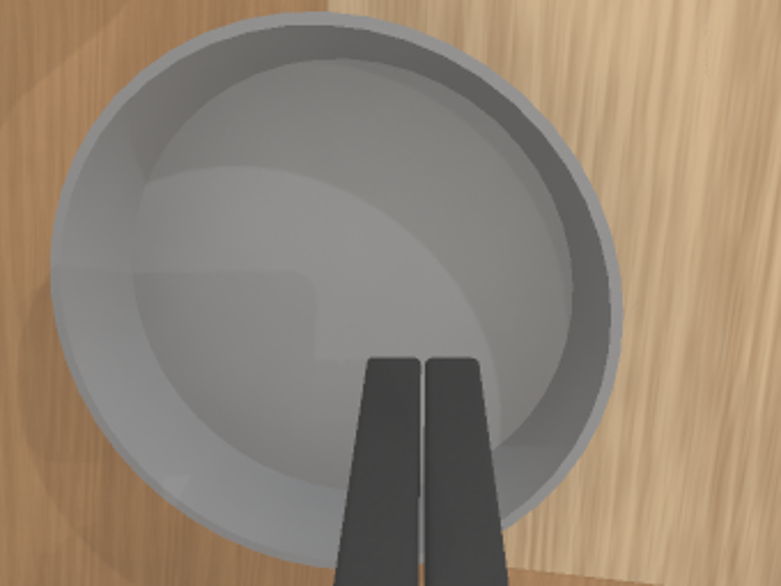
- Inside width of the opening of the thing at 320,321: 5.5 inches
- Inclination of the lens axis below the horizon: 69°
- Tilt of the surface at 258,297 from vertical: 90°
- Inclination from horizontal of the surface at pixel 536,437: 72°
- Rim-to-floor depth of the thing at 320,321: 0.9 inches
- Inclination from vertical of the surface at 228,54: 18°
